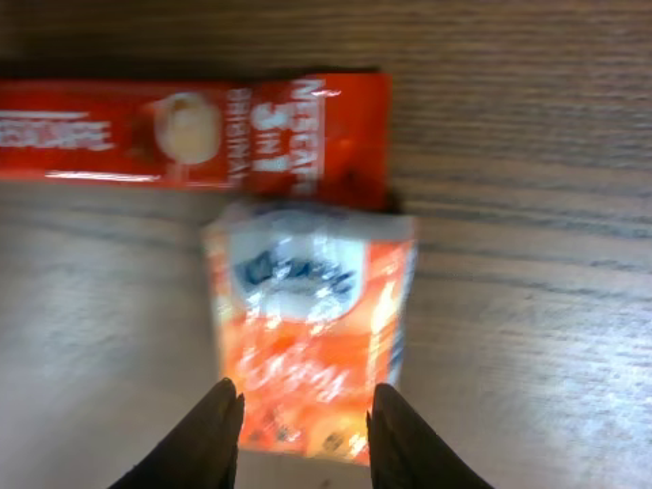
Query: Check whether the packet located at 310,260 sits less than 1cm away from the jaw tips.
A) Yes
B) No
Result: B)
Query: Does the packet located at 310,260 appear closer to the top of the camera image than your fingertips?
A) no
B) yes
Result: B)
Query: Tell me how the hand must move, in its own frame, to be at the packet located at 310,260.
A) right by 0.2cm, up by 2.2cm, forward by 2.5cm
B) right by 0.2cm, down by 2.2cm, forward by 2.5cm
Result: A)
